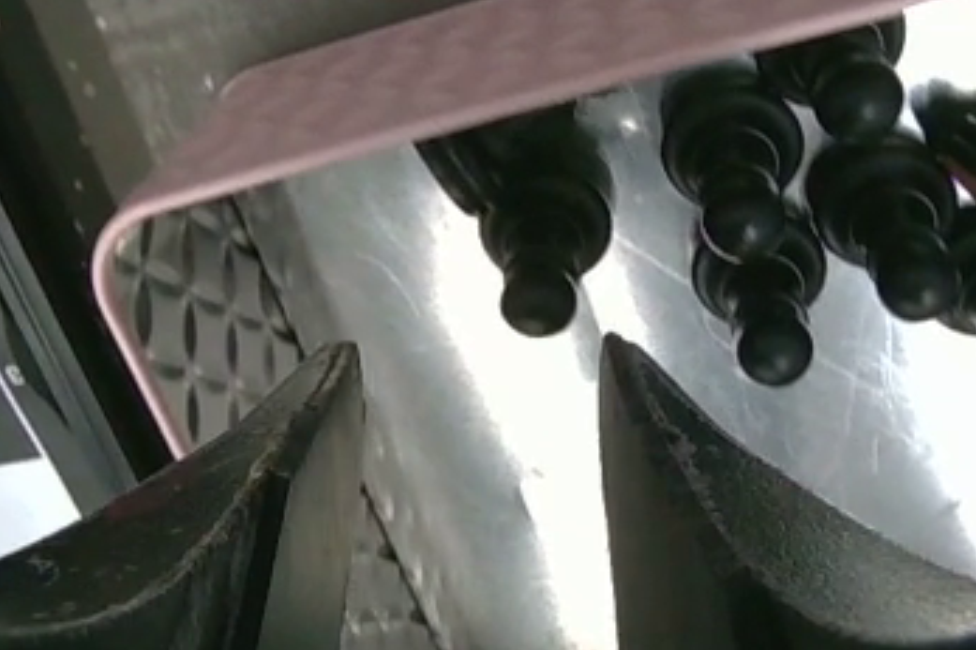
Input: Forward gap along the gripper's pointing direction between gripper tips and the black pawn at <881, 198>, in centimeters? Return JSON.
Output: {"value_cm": 2.5}
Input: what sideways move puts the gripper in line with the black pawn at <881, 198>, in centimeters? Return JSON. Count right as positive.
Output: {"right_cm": 5.8}
